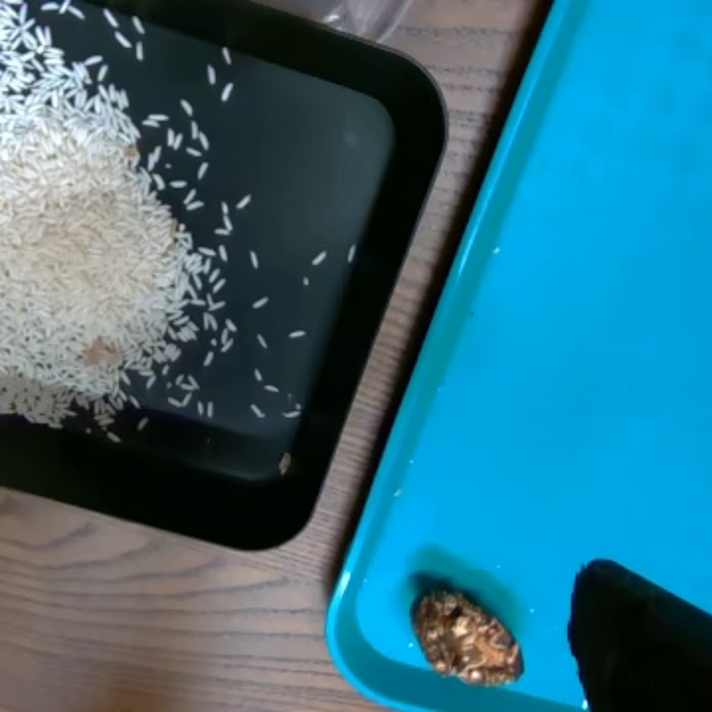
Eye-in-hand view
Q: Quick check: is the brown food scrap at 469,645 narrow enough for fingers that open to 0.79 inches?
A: no
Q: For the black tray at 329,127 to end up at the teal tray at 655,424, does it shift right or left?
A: right
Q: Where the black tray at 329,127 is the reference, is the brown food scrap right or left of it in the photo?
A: right
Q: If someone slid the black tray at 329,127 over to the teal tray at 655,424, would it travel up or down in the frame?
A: down
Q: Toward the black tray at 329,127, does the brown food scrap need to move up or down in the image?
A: up
